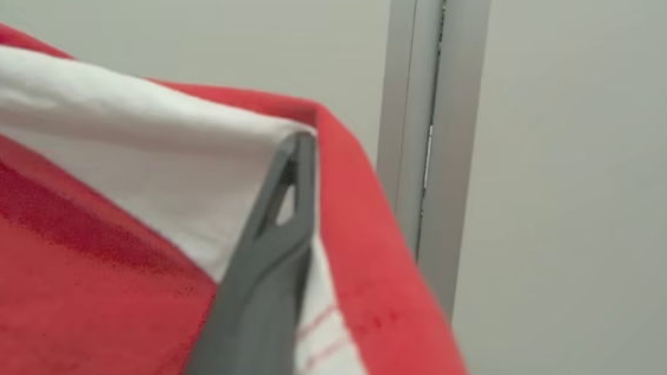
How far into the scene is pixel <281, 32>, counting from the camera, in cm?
~41 centimetres

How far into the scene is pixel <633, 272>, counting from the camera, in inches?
~15 inches

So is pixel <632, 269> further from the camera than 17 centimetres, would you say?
yes

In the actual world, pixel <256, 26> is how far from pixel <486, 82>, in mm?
~169 millimetres

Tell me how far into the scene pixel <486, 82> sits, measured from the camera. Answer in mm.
~372 millimetres

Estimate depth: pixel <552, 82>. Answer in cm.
~36 centimetres

